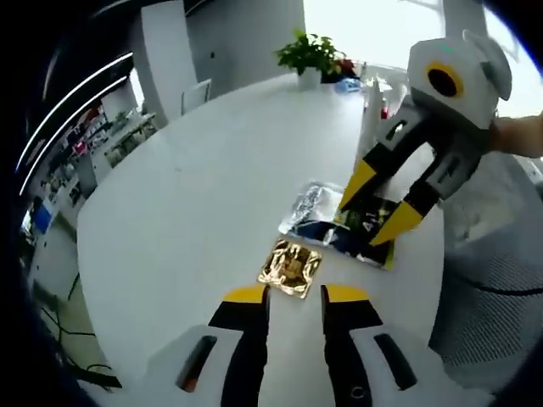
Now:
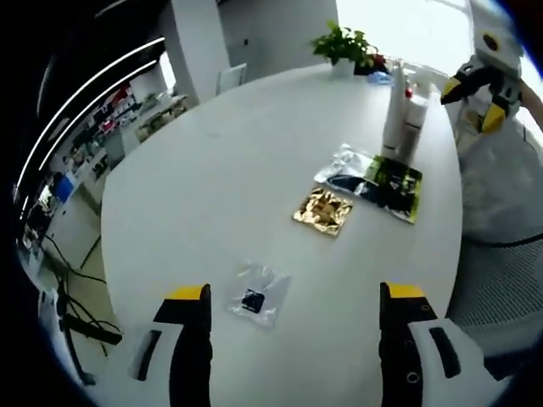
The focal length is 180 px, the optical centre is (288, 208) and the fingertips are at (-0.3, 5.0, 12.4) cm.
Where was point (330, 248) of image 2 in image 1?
[299, 313]
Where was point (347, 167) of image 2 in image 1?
[314, 209]
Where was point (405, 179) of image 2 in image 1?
[381, 215]
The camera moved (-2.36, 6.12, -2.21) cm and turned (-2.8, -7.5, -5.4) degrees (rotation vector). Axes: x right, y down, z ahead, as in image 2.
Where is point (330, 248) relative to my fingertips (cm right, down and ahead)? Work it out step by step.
Same point in image 1: (299, 313)
Lens distortion: too large to triangulate
Depth ≈ 20.1 cm
Right of the camera = (x - centre x) · depth / focal length = (330 - 288) · 20.1 / 180 = 4.7 cm
Down from the camera = (y - centre y) · depth / focal length = (248 - 208) · 20.1 / 180 = 4.5 cm
Offset = (right, down, depth) - fingertips = (4.7, 4.5, 20.1) - (-0.3, 5.0, 12.4) = (5.0, -0.5, 7.7) cm
Would the fingertips close on that exact spot? no
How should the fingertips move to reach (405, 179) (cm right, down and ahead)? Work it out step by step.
Same point in image 1: (381, 215)
Lens distortion: too large to triangulate
Depth ≈ 24.5 cm
Right of the camera ≈ 19.0 cm
Down from the camera ≈ -4.8 cm
Offset = (right, down, depth) - fingertips = (19.0, -4.8, 24.5) - (-0.3, 5.0, 12.4) = (19.3, -9.8, 12.1) cm
Would the fingertips close on that exact spot? no
